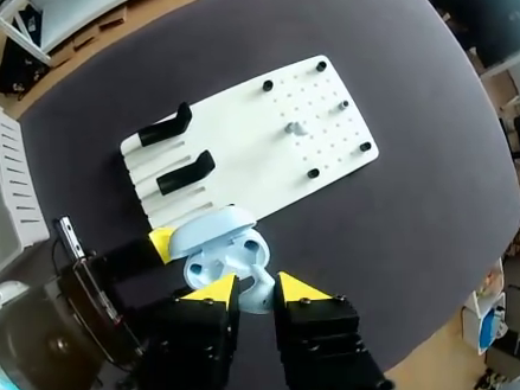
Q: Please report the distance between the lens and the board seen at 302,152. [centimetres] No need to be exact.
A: Approx. 29 centimetres
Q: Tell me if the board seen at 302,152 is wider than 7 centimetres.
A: Yes
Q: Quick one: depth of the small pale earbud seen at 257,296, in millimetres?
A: Approx. 103 millimetres
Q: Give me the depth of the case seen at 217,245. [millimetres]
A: Approx. 130 millimetres
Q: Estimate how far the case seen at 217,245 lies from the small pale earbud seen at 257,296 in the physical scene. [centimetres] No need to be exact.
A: Approx. 4 centimetres
